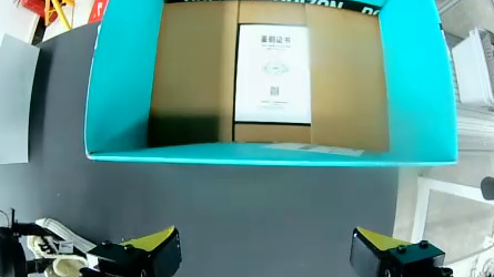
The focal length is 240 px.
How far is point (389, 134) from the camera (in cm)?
34.6
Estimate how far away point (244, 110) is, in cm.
34.8
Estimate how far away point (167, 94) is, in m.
0.342
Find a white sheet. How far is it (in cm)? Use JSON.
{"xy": [271, 72], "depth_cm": 34.8}
